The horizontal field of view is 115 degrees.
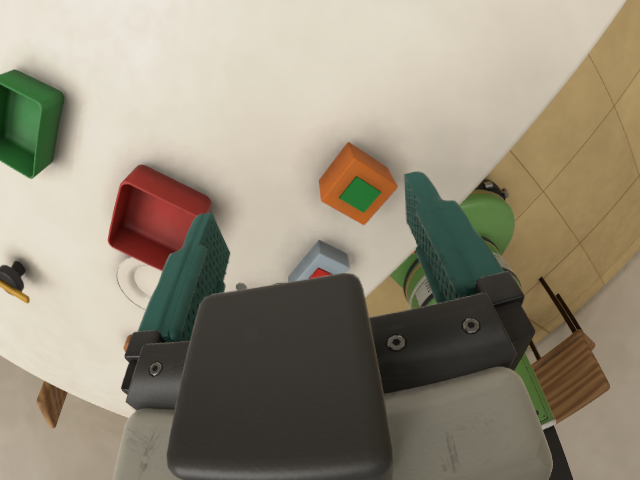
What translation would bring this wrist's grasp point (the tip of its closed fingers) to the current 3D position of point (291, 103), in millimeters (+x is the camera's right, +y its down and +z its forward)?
(-23, -119, 130)

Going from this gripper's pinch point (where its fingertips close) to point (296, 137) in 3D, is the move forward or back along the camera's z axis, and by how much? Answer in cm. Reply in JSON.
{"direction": "forward", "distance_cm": 15.2}

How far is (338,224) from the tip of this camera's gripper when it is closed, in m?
0.22

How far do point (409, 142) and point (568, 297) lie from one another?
2.30 meters

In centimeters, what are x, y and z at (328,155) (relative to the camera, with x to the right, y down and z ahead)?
(0.9, -8.8, 32.3)

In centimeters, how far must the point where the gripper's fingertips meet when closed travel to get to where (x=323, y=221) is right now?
21.6

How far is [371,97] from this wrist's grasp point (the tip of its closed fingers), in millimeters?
189

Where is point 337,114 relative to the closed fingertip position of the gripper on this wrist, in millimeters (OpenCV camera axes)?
(22, -111, 139)

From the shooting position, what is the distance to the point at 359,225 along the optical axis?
38.0 cm

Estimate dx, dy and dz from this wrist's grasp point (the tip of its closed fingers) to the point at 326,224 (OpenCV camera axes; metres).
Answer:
(0.012, -0.006, 0.219)

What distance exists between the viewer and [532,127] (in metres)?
1.05

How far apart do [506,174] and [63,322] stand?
155.8 cm

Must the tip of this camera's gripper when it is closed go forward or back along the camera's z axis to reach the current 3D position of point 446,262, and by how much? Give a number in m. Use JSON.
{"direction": "back", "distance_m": 0.060}

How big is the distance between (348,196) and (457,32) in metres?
0.20

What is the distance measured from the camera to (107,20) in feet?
0.69

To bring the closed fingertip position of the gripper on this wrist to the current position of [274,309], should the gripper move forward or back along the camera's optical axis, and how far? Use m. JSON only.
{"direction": "back", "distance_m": 0.105}

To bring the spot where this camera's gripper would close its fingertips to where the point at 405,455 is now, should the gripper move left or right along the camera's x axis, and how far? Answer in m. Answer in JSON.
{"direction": "right", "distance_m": 0.020}

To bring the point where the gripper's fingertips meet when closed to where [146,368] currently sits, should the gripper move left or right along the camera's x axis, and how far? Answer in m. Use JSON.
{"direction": "left", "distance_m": 0.042}

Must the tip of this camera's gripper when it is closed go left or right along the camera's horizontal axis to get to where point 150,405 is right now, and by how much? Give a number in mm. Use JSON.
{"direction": "left", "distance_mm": 37}

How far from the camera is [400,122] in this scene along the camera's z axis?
30.4cm
